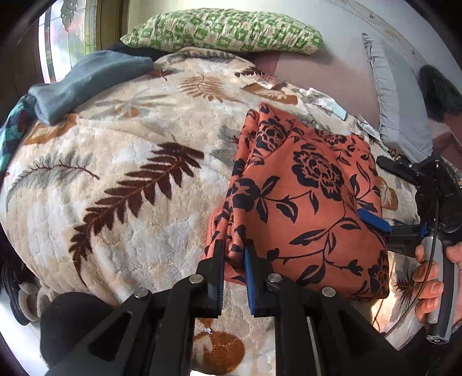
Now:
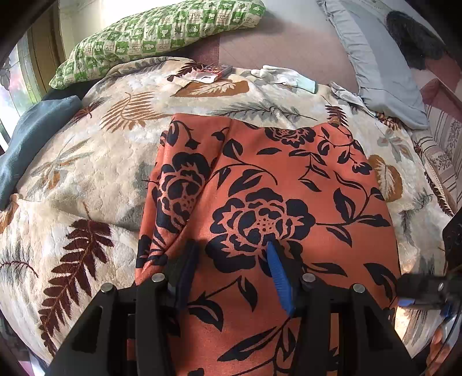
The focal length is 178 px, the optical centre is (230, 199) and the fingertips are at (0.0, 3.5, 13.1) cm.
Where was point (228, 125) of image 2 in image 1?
[295, 120]
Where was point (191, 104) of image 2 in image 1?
[256, 99]
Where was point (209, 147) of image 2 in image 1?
[285, 124]
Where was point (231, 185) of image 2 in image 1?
[301, 145]
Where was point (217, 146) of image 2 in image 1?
[289, 126]
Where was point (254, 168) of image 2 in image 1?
[311, 143]
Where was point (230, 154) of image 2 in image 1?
[297, 132]
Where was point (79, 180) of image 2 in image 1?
[164, 119]
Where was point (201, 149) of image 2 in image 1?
[281, 123]
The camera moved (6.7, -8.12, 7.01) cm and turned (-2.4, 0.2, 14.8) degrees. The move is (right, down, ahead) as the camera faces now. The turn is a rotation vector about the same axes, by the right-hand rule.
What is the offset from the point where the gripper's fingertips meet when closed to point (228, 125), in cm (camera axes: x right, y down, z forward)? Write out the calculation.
Same point in image 1: (295, 120)
Lens distortion: too large to triangulate
Estimated depth ≈ 17.2 cm
Right of the camera ≈ -0.2 cm
Down from the camera ≈ -7.5 cm
From the fingertips = (right, down, depth) − fingertips = (-0.2, -7.5, 17.2) − (0.0, 3.5, 13.1) = (-0.2, -11.0, 4.1) cm
Between the fingers? no
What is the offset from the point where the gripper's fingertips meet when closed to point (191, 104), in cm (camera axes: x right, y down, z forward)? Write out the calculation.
Same point in image 1: (256, 99)
Lens distortion: too large to triangulate
Estimated depth ≈ 28.3 cm
Right of the camera ≈ -7.2 cm
Down from the camera ≈ -17.1 cm
From the fingertips = (right, down, depth) − fingertips = (-7.2, -17.1, 28.3) − (0.0, 3.5, 13.1) = (-7.2, -20.6, 15.2) cm
Between the fingers? no
